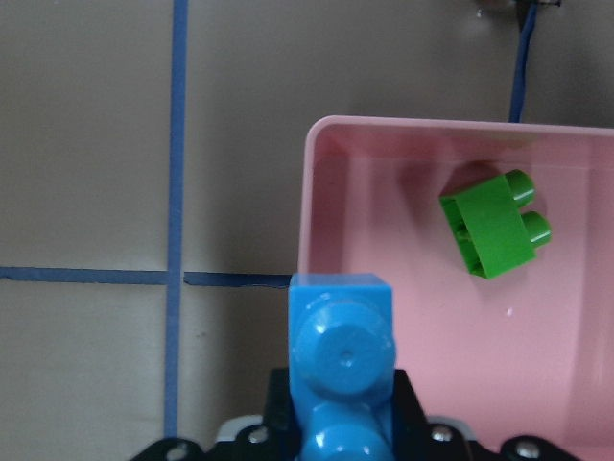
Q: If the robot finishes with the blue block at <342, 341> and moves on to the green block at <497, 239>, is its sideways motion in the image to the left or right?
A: right
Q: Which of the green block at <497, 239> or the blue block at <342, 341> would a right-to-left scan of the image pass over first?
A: the green block
